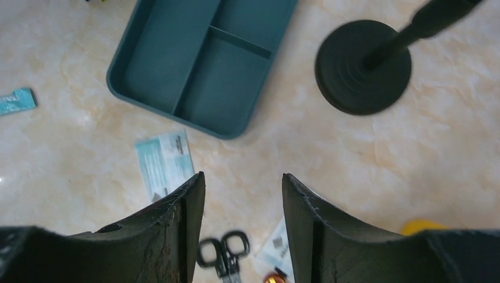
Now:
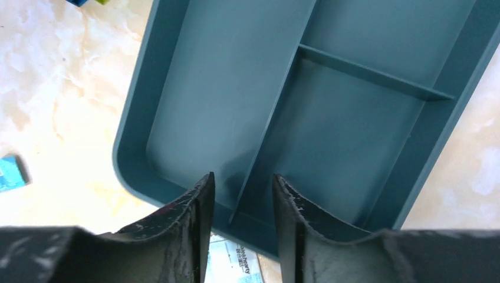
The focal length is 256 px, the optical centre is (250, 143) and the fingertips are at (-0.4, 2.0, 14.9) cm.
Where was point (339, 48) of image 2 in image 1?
[231, 27]
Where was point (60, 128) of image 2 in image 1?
[65, 71]
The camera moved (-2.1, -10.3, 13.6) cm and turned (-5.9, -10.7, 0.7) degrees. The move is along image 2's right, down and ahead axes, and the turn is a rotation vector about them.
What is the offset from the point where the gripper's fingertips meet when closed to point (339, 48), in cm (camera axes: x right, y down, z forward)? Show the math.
In image 1: (231, 27)
Lens distortion: small
Corrected for the turn = (231, 27) rotated by (5.9, 10.7, -0.7) degrees = (278, -7)
Shift in x = 278 - 339 = -61 px
Pixels from centre = 278 - 250 = 28 px
Depth = (focal length * move right - pixels from centre * move ahead) / shift = (256 * (-2.1) - 28 * 13.6) / (-61) = (-537.6 - 380.8) / (-61) = -918.4 / (-61) = 15.1 cm
Right of the camera = (x - centre x) * depth / focal length = (339 - 250) * 15.1 / 256 = 5.2 cm
Down from the camera = (y - centre y) * depth / focal length = (48 - 143) * 15.1 / 256 = -5.6 cm
Offset = (right, down, depth) - fingertips = (5.2, -5.6, 15.1) - (-0.4, 2.0, 14.9) = (5.6, -7.6, 0.2) cm
Between the fingers? no
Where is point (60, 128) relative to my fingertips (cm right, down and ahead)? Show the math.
In image 1: (65, 71)
Lens distortion: small
Corrected for the turn = (65, 71) rotated by (5.9, 10.7, -0.7) degrees = (124, 53)
Shift in y = 53 - 128 = -75 px
Pixels from centre = 53 - 143 = -90 px
Depth = (focal length * move down - pixels from centre * move ahead) / shift = (256 * (-10.3) - (-90) * 13.6) / (-75) = (-2636.8 - (-1224)) / (-75) = -1412.8 / (-75) = 18.8 cm
Right of the camera ~ -14.1 cm
Down from the camera ~ -1.1 cm
Offset = (right, down, depth) - fingertips = (-14.1, -1.1, 18.8) - (-0.4, 2.0, 14.9) = (-13.7, -3.1, 3.9) cm
Between the fingers? no
